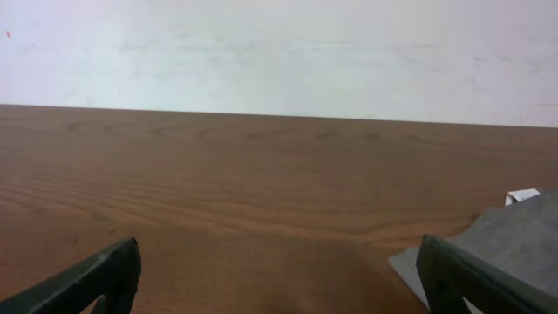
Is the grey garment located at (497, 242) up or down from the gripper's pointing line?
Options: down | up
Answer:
down
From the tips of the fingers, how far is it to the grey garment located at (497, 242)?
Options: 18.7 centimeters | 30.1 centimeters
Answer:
30.1 centimeters
